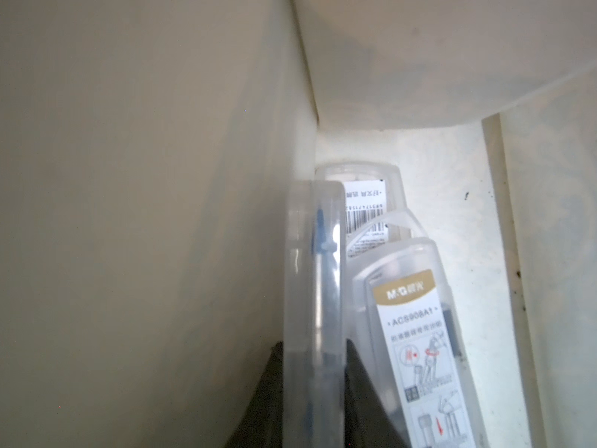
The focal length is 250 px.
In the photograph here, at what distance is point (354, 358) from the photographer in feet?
0.269

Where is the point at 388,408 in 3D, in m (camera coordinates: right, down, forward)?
(0.046, 0.088, 0.127)

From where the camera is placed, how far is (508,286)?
146mm

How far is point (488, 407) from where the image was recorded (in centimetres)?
13.9

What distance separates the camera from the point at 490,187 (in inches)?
5.92

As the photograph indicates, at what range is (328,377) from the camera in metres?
0.076

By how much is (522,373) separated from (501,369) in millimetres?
12

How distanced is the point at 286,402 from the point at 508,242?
157 millimetres

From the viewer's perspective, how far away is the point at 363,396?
0.067 metres

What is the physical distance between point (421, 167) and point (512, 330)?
106 mm

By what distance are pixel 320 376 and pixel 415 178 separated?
0.132 meters

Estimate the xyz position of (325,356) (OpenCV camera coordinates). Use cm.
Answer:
(0.9, 3.9, 8.0)

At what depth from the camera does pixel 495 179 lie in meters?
0.150

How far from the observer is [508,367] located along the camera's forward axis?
0.141 m
